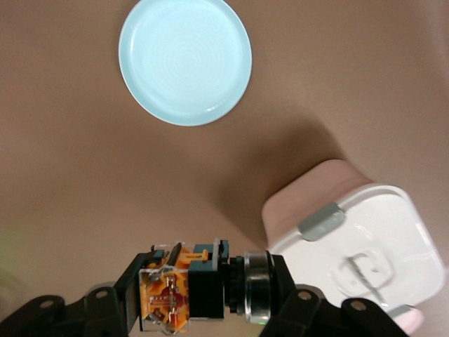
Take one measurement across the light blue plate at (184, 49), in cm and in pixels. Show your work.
True span ≈ 18.7 cm
Edge pixels: (119, 62), (251, 62)
Span in pixels = 251 - 119 = 132 px
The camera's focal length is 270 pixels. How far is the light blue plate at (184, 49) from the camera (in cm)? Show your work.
Distance = focal length · true span / span in pixels = 270 · 18.7 / 132 = 38.2 cm
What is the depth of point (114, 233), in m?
0.54
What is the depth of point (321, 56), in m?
0.42
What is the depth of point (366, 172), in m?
0.54
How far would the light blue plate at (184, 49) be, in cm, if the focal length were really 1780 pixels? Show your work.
Distance = focal length · true span / span in pixels = 1780 · 18.7 / 132 = 252.2 cm
